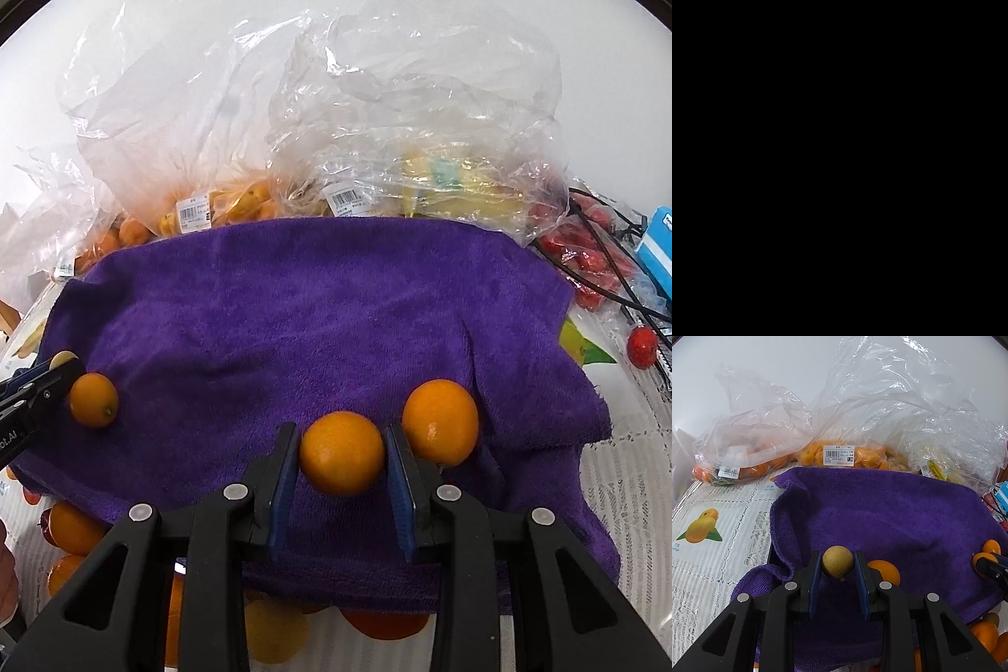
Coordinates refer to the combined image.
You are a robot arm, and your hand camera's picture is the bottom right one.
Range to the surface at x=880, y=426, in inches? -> 8.9 in.
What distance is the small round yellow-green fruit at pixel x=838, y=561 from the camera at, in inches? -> 4.1 in.
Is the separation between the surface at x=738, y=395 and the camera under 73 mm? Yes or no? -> No.
